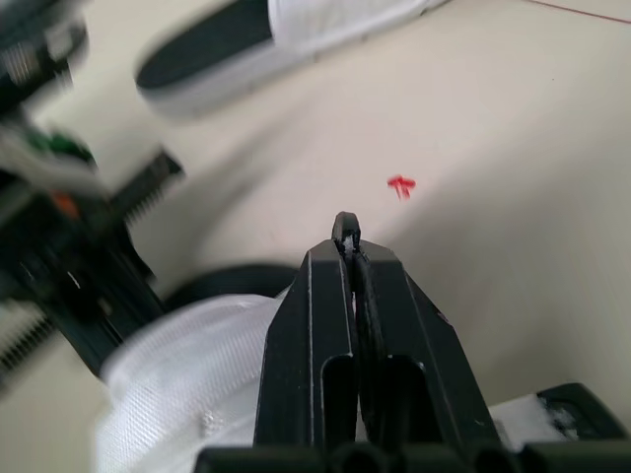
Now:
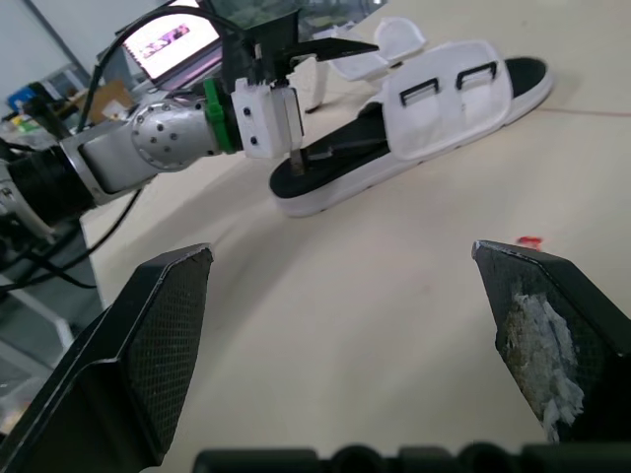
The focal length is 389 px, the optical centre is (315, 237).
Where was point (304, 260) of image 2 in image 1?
hidden
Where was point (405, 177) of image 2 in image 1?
[294, 78]
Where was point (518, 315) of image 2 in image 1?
on the gripper
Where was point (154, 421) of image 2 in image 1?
on the gripper
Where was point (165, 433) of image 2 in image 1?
on the gripper
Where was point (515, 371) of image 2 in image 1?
on the gripper
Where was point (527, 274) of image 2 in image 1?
on the gripper
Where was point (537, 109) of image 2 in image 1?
out of view
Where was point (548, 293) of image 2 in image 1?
on the gripper
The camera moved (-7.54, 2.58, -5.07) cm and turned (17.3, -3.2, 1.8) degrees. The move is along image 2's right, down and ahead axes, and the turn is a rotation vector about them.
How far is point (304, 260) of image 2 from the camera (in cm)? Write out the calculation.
In image 1: hidden, so can't triangulate
Estimated depth ≈ 30.3 cm
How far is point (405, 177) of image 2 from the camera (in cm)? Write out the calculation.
In image 1: (294, 78)
Lens distortion: small
With the camera's turn undone = (294, 78) rotated by (-17.3, 3.2, -1.8) degrees = (314, 204)
Shift in x = 314 − 405 = -91 px
Pixels from centre = 314 − 315 = -1 px
Depth = (focal length × move right − pixels from centre × move ahead) / shift = (389 × (-7.54) − (-1) × (-5.07)) / (-91) = (-2933.06 − 5.07) / (-91) = -2938.13 / (-91) = 32.3 cm
